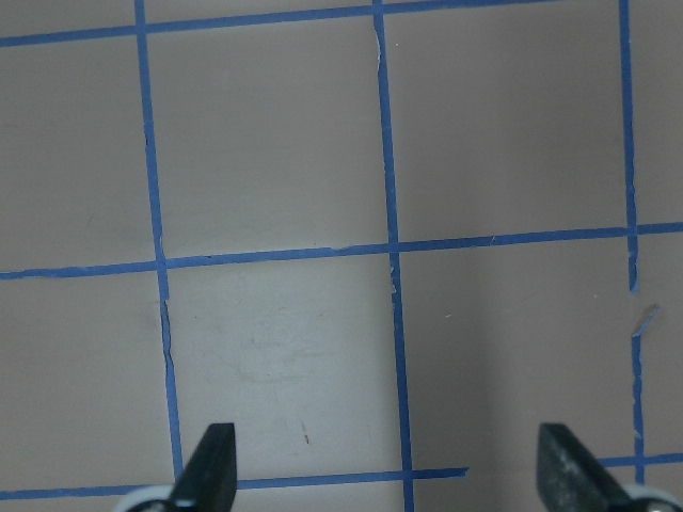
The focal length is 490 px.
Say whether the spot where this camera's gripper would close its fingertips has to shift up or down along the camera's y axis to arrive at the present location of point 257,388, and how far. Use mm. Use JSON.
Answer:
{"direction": "down", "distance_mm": 80}

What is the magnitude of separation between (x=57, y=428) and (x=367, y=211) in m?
0.403

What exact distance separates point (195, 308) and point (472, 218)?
0.301 meters

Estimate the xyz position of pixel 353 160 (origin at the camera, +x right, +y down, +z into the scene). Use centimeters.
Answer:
(1.0, -9.9, 50.5)

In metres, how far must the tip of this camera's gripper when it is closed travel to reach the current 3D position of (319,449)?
0.392

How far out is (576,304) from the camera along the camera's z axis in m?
0.507

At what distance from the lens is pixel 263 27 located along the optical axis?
499 millimetres

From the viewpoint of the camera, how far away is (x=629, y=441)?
1.684 ft

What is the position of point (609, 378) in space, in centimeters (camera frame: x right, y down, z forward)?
(27.4, 12.4, 51.0)

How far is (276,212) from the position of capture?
509 mm

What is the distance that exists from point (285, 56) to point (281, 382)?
13.22 inches

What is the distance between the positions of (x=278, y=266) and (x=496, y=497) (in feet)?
1.098

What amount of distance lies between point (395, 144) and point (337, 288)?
6.24 inches

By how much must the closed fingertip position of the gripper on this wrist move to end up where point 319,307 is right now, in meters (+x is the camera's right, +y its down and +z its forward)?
(-0.038, -0.006, 0.354)

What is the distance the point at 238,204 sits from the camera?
51.0 centimetres

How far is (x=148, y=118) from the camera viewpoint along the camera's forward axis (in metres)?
0.507

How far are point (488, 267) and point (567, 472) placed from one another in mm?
396

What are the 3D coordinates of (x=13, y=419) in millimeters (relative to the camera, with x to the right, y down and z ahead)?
(-355, 173, 528)

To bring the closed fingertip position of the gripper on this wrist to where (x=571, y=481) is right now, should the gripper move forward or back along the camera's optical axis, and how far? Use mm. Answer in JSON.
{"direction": "back", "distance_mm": 38}

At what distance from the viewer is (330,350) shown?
51.6 cm

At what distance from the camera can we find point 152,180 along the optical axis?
0.511 metres

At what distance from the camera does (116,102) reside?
50.7 centimetres
